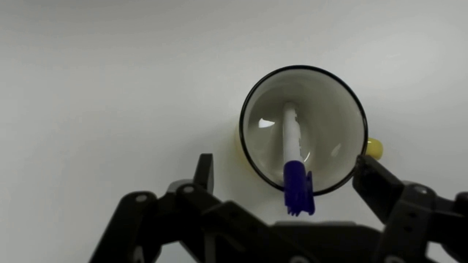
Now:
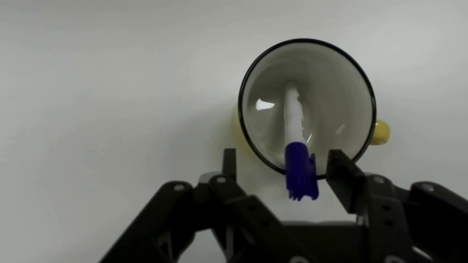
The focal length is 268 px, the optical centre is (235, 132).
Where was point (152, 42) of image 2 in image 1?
[160, 66]
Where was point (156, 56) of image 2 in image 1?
[164, 79]
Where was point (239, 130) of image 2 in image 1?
[240, 148]
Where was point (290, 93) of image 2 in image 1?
[289, 113]
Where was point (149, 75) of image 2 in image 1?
[157, 96]
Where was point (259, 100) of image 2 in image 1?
[261, 119]
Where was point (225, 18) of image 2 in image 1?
[228, 43]
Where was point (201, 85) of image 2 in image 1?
[205, 106]
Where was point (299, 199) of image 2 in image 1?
[297, 215]
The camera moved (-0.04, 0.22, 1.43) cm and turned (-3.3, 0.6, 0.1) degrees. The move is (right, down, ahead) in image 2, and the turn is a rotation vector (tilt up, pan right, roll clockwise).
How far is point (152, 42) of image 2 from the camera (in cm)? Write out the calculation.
Same point in image 1: (160, 66)
Lens distortion: small
Corrected for the turn = (160, 66) rotated by (3.3, -0.6, -0.1) degrees = (156, 49)
Shift in y = 49 - 42 = 7 px, too small to triangulate
Depth ≈ 25.7 cm
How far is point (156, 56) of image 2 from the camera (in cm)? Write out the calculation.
Same point in image 1: (164, 79)
Lens distortion: small
Corrected for the turn = (164, 79) rotated by (3.3, -0.6, -0.1) degrees = (160, 63)
Shift in y = 63 - 56 = 7 px, too small to triangulate
Depth ≈ 25.7 cm
